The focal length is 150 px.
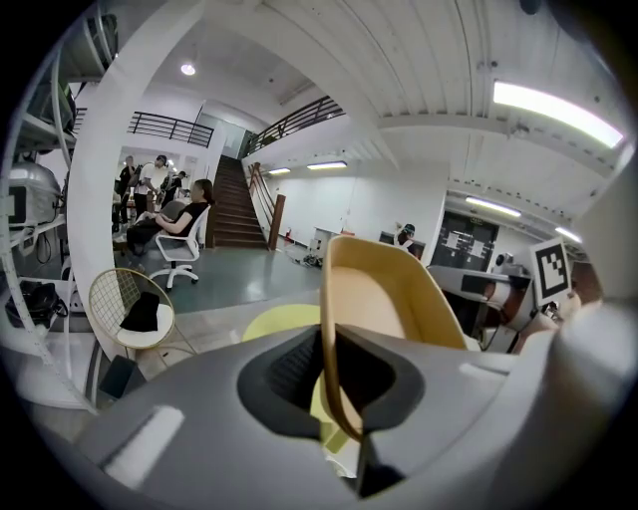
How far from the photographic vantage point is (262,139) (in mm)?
4385

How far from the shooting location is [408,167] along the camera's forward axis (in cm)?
256.2

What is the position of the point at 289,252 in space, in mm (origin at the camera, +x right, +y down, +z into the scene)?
(-772, -43, 3536)

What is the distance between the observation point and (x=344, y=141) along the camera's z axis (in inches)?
91.22

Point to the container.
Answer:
(389,294)

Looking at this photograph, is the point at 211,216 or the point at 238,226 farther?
the point at 238,226

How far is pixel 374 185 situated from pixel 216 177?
124.28 inches

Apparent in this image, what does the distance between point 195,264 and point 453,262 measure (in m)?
6.59

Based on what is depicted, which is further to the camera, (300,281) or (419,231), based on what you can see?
(419,231)

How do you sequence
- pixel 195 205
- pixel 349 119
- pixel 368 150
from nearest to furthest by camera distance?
pixel 195 205, pixel 349 119, pixel 368 150

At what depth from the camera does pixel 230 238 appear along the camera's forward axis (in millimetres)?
2828

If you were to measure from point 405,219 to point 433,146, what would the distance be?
1412 mm

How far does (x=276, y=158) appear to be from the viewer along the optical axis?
376.4 cm

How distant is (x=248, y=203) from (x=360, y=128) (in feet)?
10.99

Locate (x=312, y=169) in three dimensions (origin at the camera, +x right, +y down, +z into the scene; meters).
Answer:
(-0.287, -2.597, 4.242)

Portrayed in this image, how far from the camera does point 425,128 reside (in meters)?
1.29

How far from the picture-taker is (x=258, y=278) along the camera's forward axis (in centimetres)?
191.8

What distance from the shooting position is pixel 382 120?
1.57 meters
